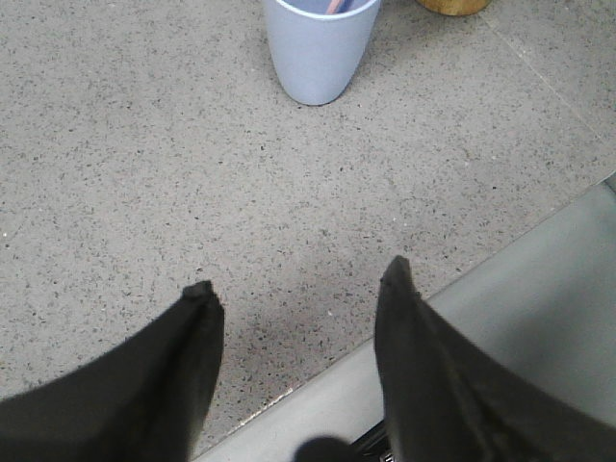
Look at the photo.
Please report the distance between the lens and the cup at (318, 47). Use inches.
=> 11.7 inches
Find the depth of the spot at pixel (142, 425). Use inches.
=> 2.8 inches
Please determine how far apart the cup at (318, 47) and the spot at pixel (457, 350) are. Use inches.
=> 9.7 inches
Can you tell how far the spot at pixel (457, 350) is from the camera? Use inches.
=> 3.4 inches
which one closer to camera, the spot at pixel (578, 418) or the spot at pixel (369, 61)?
=> the spot at pixel (578, 418)
Depth of the spot at pixel (164, 447) from the viewer? Use inches.
=> 3.2 inches
